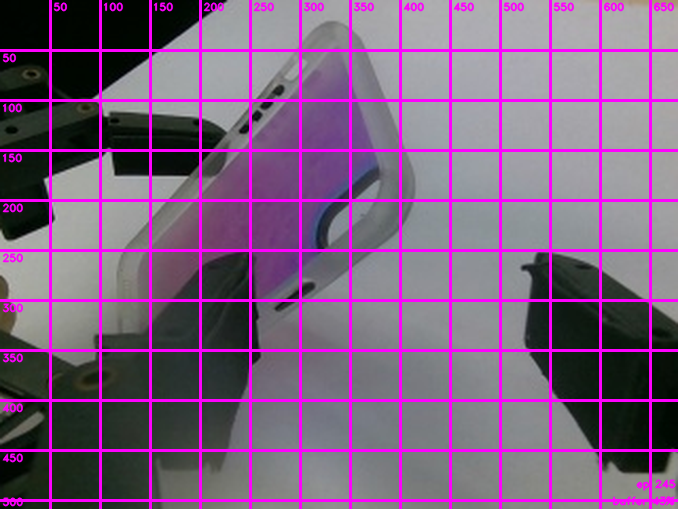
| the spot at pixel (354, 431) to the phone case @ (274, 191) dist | 4.1 inches |
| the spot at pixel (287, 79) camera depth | 6.0 inches |
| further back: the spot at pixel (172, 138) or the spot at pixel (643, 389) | the spot at pixel (172, 138) |
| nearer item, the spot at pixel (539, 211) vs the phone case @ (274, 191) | the phone case @ (274, 191) |
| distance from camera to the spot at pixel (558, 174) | 9.4 inches |
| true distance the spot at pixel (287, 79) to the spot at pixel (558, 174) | 6.2 inches |
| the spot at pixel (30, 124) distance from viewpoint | 5.7 inches |
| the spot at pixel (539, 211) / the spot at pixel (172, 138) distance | 6.8 inches |
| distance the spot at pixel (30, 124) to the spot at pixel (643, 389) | 6.8 inches |
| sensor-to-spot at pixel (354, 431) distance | 7.3 inches |
